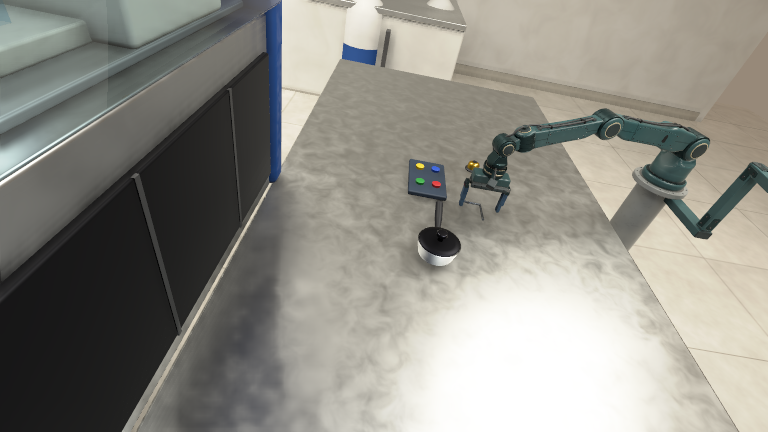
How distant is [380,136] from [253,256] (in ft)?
2.589

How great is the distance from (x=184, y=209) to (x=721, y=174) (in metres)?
4.919

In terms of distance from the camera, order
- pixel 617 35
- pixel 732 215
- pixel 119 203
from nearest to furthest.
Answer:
1. pixel 119 203
2. pixel 732 215
3. pixel 617 35

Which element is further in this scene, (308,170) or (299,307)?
(308,170)

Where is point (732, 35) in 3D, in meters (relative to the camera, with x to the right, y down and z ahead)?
(4.027, -2.086, 4.427)

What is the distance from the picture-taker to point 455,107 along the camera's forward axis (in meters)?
1.907

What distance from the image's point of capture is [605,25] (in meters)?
4.460

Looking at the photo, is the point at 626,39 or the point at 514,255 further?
the point at 626,39

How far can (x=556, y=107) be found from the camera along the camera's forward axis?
4.549 m

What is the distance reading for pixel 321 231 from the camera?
3.427 ft

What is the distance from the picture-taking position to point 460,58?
480.4 cm

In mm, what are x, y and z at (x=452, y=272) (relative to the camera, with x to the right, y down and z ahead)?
(180, 149, 1009)

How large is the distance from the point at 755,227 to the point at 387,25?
135.05 inches

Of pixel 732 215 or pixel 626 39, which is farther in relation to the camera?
pixel 626 39

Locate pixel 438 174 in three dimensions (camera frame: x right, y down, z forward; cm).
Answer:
(19.2, -14.6, 134.7)

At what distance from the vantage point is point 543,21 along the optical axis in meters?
4.481

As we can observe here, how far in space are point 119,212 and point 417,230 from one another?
78.0 centimetres

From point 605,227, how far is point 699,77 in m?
4.976

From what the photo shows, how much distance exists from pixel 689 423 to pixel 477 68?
4691 millimetres

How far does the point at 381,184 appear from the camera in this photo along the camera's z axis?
4.166 feet

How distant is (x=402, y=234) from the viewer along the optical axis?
3.585 feet

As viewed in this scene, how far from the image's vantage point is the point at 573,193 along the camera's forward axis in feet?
4.733

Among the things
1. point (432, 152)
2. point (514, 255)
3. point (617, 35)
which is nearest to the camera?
point (514, 255)
